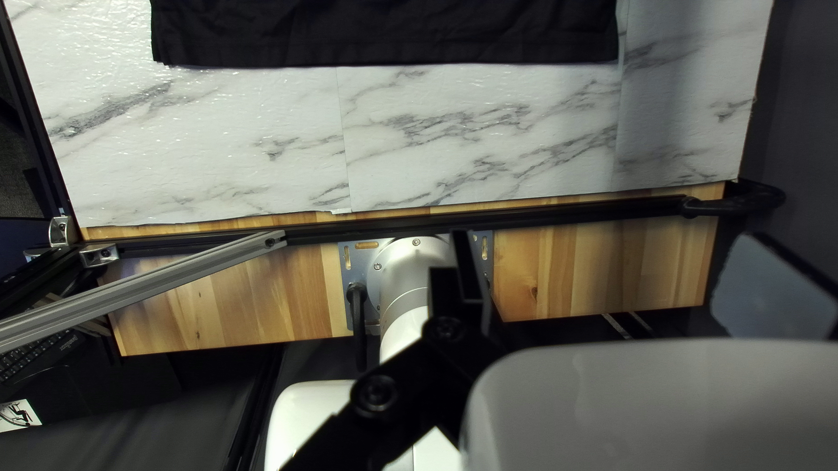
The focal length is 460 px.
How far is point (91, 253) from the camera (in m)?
0.50
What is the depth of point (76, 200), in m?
0.51
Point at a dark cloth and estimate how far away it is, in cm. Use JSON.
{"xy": [211, 33], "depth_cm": 45.6}
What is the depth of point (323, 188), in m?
0.52
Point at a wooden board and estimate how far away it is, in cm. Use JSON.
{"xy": [615, 265], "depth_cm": 58.5}
